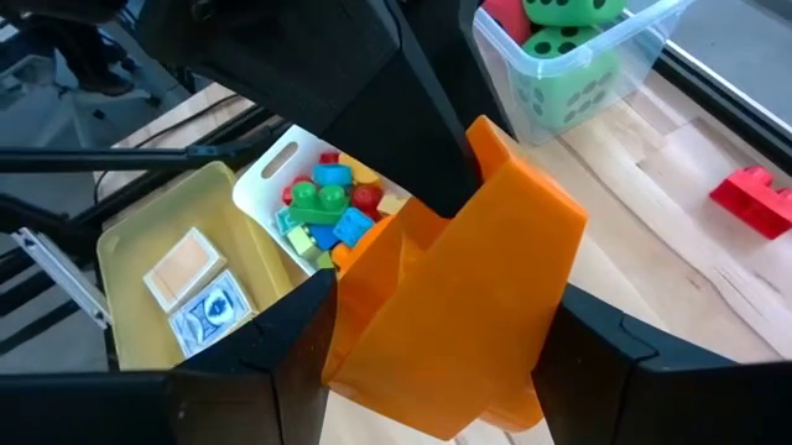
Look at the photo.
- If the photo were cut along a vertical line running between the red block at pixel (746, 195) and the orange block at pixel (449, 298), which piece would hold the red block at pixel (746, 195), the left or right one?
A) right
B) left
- A)
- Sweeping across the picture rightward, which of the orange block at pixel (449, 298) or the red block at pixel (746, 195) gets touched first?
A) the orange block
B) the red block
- A)
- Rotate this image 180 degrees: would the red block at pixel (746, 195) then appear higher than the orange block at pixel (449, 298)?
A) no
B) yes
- A)
